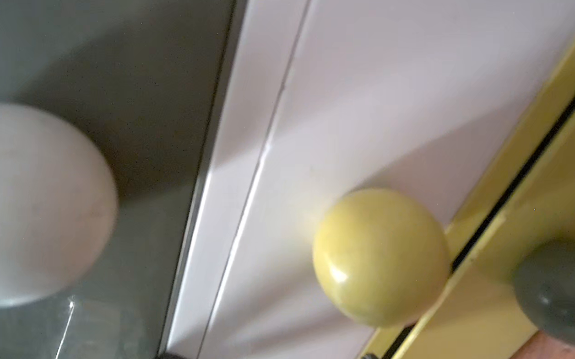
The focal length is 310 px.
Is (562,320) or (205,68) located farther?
(562,320)

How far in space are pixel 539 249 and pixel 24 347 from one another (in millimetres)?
157

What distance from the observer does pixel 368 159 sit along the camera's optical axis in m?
0.071

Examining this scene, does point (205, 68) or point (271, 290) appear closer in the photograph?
point (205, 68)

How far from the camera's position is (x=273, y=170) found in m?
0.068

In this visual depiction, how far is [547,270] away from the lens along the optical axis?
0.326ft

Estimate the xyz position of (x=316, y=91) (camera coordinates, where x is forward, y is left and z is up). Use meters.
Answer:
(0.061, -0.005, 0.016)

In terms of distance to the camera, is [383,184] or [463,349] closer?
[383,184]

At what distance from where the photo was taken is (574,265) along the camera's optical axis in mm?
96

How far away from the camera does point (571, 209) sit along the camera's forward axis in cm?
10.0

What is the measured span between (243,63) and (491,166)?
68 mm

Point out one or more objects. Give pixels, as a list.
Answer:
- yellow knob [380, 257]

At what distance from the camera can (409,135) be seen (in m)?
0.070

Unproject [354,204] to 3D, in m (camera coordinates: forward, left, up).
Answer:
(0.070, -0.015, -0.005)

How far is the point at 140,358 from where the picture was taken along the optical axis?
9.0 centimetres

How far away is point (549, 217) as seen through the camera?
100 mm

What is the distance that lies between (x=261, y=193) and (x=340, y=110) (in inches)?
0.95
